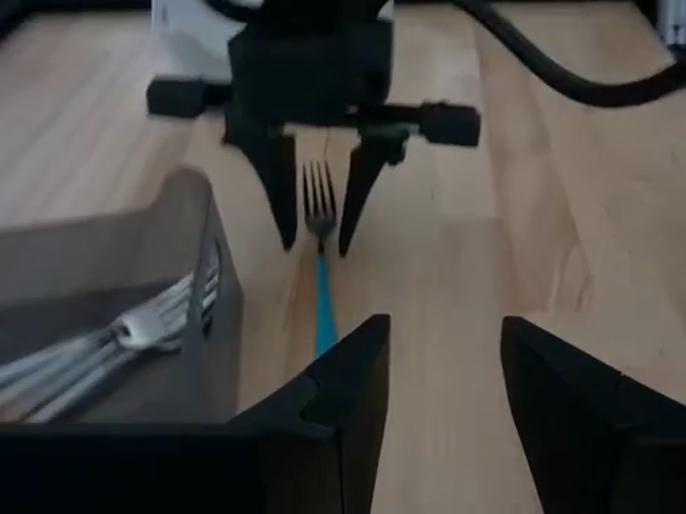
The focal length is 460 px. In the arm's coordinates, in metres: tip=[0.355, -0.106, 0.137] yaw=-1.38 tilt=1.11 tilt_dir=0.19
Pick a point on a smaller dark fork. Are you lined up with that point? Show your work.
Smaller dark fork: at (319, 204)
Going straight down, the gripper lands at: (435, 513)
Offset right in the image ≈ -0.076 m
Offset up in the image ≈ 0.200 m
Image right, in the arm's axes = (cos(yaw), sin(yaw)) = (cos(-1.38), sin(-1.38)) = (0.190, -0.982)
Image up, in the arm's axes = (-sin(yaw), cos(yaw)) = (0.982, 0.190)
Move = offset right · image right + offset up · image up = -0.076 · (0.190, -0.982) + 0.200 · (0.982, 0.190) = (0.182, 0.113) m
Goal = tip + move = (0.355, -0.106) + (0.182, 0.113) = (0.537, 0.007) m
Distance to move = √(0.182² + 0.113²) = 0.214 m
Lined up (within 0.02 m)? 0.214 ≥ 0.02, so no
